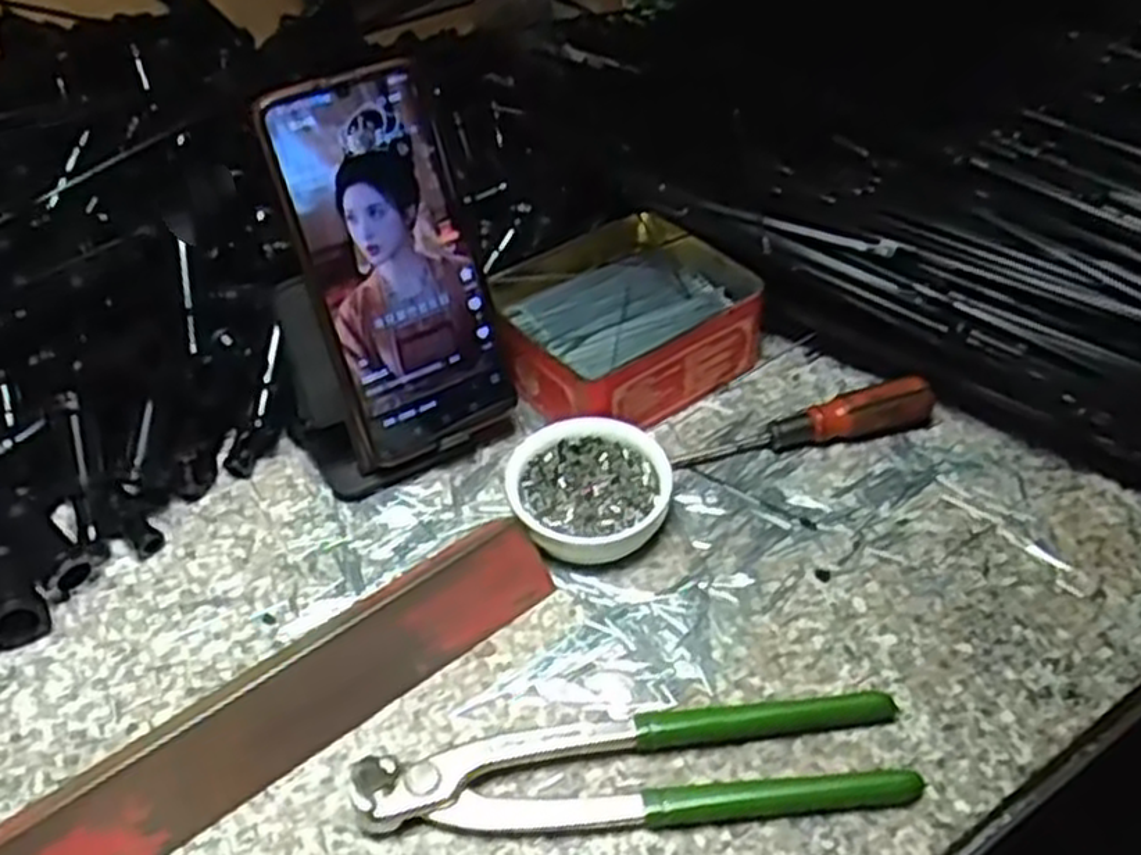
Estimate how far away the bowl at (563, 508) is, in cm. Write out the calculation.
Edges: (503, 487), (673, 487)
Real span across the line of sight ≈ 7.6 cm
Span in the image = 673 - 503 = 170 px
Focal length ≈ 1020 px
Distance from the camera = focal length * real span / span in the image = 1020 * 7.6 / 170 = 45.6 cm
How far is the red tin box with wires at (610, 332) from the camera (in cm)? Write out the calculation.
Edges: (490, 287), (763, 287)
Real span across the line of sight ≈ 14.2 cm
Span in the image = 763 - 490 = 273 px
Distance from the camera = focal length * real span / span in the image = 1020 * 14.2 / 273 = 53.1 cm
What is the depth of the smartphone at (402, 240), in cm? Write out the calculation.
Edges: (329, 76), (444, 450)
Real span across the line of sight ≈ 17.2 cm
Span in the image = sqrt((444 - 329)^2 + (450 - 76)^2) = 391 px
Distance from the camera = focal length * real span / span in the image = 1020 * 17.2 / 391 = 44.9 cm
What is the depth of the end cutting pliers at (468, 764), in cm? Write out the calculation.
Edges: (359, 825), (916, 774)
Real span across the line of sight ≈ 20.5 cm
Span in the image = sqrt((916 - 359)^2 + (825 - 774)^2) = 559 px
Distance from the camera = focal length * real span / span in the image = 1020 * 20.5 / 559 = 37.4 cm
